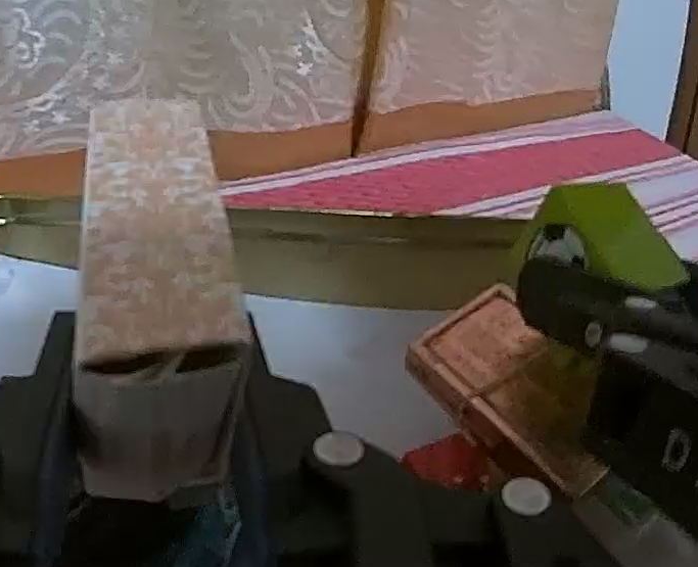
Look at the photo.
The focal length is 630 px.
[INFO] the point at 101,456 z distance from camera: 0.092 m
[INFO] farther from lens, the point at 100,437 or the point at 270,234: the point at 270,234
[INFO] range the point at 638,65 to the point at 229,245: 0.660 m
[INFO] farther from camera (the point at 229,245 vs the point at 454,71): the point at 454,71
[INFO] farther target (the point at 206,445, the point at 638,65): the point at 638,65
[INFO] true distance the point at 270,234 to the point at 206,445: 0.142 m
[INFO] distance the point at 100,437 to the point at 101,456: 0.005 m
